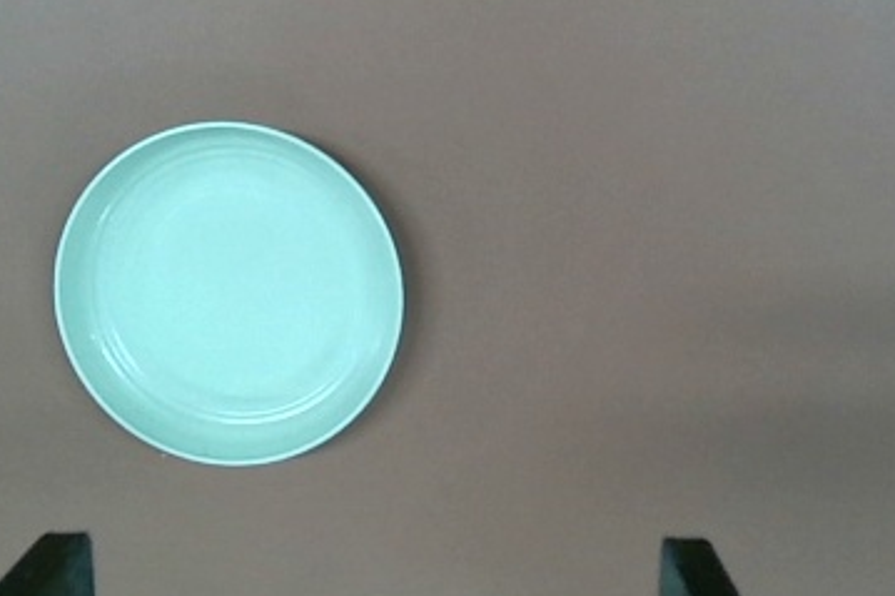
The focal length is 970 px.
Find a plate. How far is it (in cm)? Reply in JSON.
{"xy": [230, 290], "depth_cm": 56.4}
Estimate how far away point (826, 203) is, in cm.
55.5
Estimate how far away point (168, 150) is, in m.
0.54
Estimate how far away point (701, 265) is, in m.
0.56
